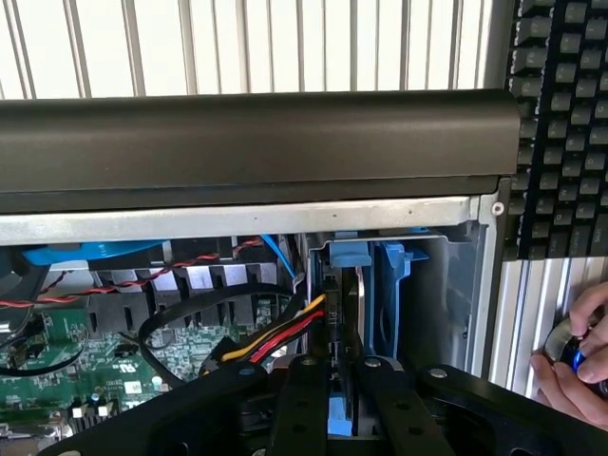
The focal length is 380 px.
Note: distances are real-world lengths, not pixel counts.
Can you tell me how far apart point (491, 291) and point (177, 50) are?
268mm

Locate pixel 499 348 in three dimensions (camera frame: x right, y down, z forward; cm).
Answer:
(19.1, 11.3, 36.2)

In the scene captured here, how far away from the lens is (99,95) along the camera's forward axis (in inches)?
11.10

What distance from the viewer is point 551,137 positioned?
272mm

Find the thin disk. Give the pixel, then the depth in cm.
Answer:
(351,313), 16.7 cm

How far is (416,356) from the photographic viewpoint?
0.737 feet

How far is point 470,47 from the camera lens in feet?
0.948

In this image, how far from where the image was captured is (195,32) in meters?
0.278

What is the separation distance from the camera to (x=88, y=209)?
0.428 feet

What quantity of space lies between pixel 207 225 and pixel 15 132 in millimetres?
69

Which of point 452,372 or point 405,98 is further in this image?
point 405,98

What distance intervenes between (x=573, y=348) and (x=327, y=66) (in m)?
0.335

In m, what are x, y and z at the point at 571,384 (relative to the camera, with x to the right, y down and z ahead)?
(0.238, 0.135, 0.328)

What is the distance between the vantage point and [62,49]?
273mm

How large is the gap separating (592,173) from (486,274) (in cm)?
21.4

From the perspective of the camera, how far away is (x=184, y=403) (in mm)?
86

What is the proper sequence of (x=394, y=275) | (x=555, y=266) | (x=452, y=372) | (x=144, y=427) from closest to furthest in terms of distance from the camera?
1. (x=144, y=427)
2. (x=452, y=372)
3. (x=394, y=275)
4. (x=555, y=266)

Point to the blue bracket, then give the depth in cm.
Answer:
(385, 294), 20.3 cm

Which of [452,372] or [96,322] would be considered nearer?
[452,372]
